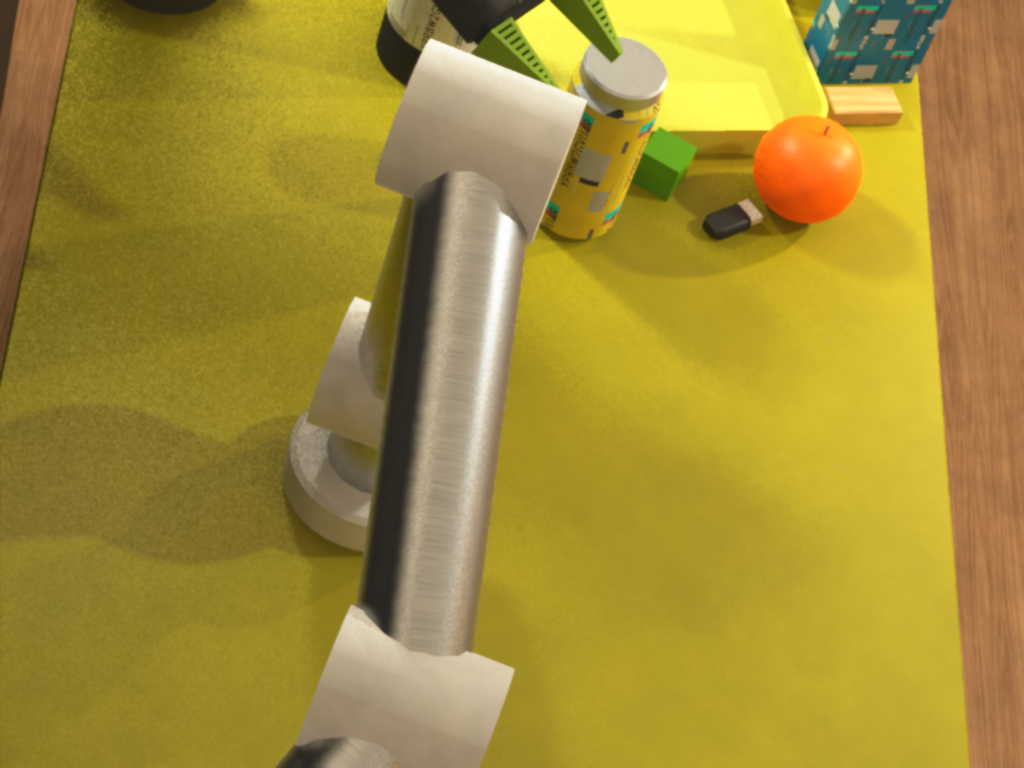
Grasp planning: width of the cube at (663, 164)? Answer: 0.04 meters
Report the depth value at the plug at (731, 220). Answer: 2.12 meters
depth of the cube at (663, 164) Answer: 2.11 meters
